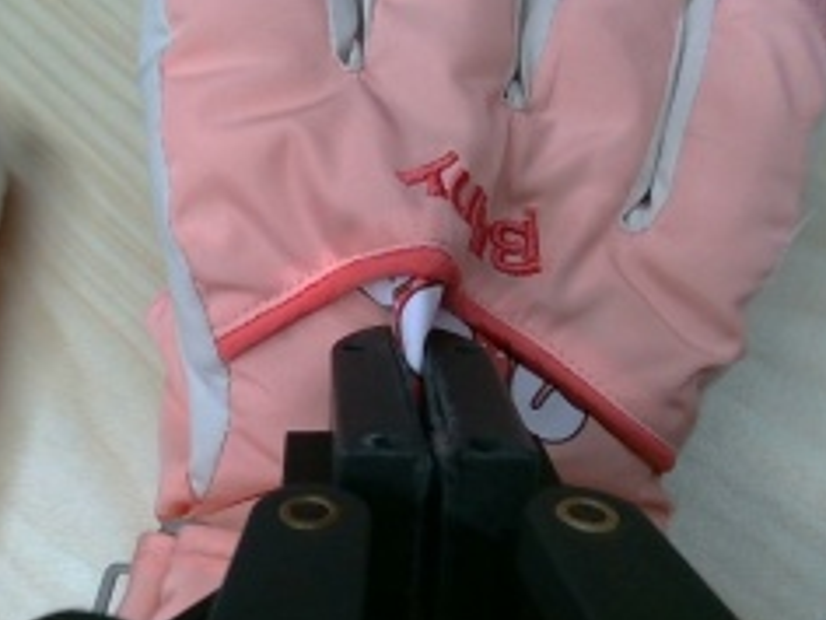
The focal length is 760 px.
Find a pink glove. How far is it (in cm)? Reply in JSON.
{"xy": [491, 152], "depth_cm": 10.9}
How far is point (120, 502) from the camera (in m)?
0.154
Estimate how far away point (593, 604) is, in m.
0.058
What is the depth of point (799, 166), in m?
0.103
